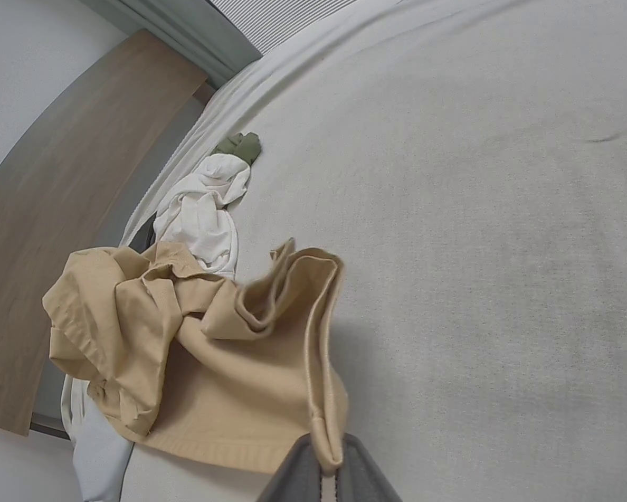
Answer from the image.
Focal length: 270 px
How far into the scene is pixel [132, 123], counting from the camera?
A: 175 cm
B: 357 cm
C: 86 cm
Answer: C: 86 cm
I'm checking: pixel [466, 203] further than 30 cm from the camera?
A: Yes
B: No
Answer: B: No
Is it pixel [309, 227] or pixel [528, 174] that's farther from the camera?
A: pixel [528, 174]
B: pixel [309, 227]
Answer: B: pixel [309, 227]
Along the viewing direction, how far away is pixel [548, 351]?
A: 5 cm
B: 14 cm
C: 9 cm
D: 23 cm
Answer: C: 9 cm
